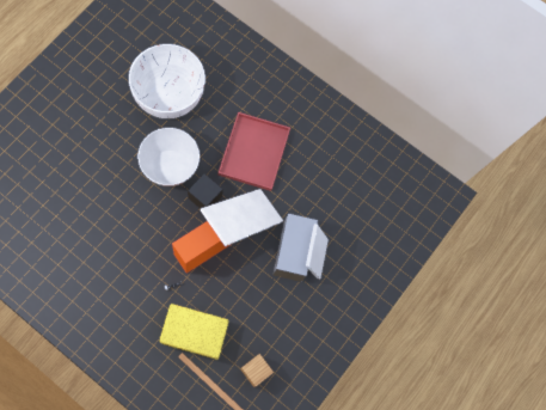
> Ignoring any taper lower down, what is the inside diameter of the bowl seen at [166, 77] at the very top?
~132 mm.
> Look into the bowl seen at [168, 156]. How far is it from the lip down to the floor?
~51 mm.
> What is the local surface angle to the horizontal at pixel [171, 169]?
~0 deg.
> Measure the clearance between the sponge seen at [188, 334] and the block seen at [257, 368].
~41 mm.
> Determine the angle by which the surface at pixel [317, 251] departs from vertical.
~26 deg.
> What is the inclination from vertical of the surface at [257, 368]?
~90 deg.
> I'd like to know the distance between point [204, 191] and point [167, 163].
~105 mm.
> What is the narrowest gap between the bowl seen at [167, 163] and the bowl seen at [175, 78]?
~24 mm.
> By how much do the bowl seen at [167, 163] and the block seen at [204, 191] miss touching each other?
~13 mm.
